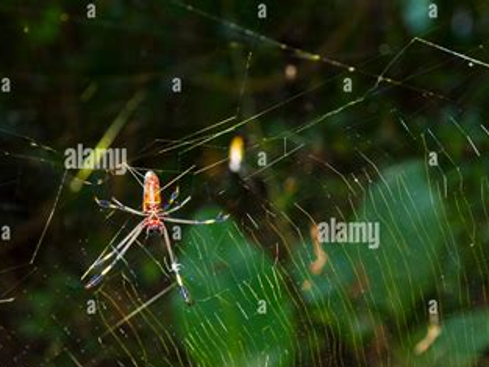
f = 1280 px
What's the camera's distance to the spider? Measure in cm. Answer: The estimated depth of the spider from the camera is 78.5 cm.
